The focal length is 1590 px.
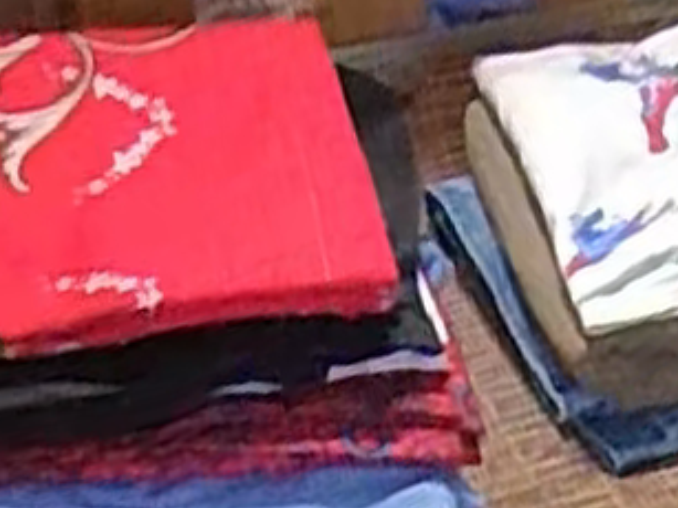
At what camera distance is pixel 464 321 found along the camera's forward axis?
771 mm

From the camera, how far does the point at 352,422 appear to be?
2.015 ft

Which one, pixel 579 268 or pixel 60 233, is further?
pixel 579 268

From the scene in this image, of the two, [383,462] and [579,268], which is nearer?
[383,462]

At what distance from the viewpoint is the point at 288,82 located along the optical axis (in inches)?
25.73

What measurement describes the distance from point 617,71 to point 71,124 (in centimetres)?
28.5

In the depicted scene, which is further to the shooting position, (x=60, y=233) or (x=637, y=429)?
(x=637, y=429)

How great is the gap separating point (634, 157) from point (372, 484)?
0.775 feet

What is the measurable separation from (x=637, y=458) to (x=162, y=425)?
0.231 metres

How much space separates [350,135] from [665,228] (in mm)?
161

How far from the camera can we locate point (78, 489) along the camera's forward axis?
591 mm

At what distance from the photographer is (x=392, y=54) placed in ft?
2.884

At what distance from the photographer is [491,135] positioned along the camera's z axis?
0.791m

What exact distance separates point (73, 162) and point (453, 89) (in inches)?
12.48

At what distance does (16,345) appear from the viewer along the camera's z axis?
0.576 meters

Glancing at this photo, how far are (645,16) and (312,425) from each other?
0.389 m

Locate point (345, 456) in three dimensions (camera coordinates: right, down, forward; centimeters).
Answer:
(0.2, 7.8, 61.2)

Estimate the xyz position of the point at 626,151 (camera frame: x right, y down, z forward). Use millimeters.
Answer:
(136, -49, 759)

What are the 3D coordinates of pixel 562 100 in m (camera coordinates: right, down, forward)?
(0.109, -0.075, 0.779)

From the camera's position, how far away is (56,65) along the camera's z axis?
26.75 inches

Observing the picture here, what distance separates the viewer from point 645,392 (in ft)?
2.324
